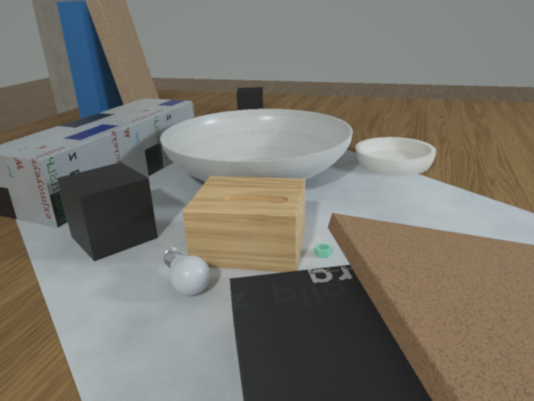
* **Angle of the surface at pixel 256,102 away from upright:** 0°
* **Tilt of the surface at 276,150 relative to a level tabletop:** 30°
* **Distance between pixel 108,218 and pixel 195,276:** 3 in
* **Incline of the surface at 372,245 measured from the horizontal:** 15°
